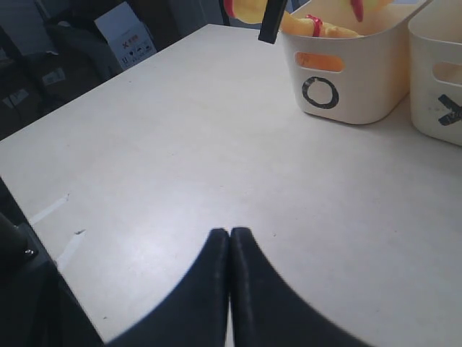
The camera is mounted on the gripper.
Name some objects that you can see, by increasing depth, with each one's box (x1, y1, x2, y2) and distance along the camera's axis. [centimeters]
beige plastic bin: [409, 0, 462, 145]; 47.8 cm
beige plastic bin: [281, 0, 427, 124]; 47.9 cm
white cardboard box: [95, 2, 157, 70]; 171.8 cm

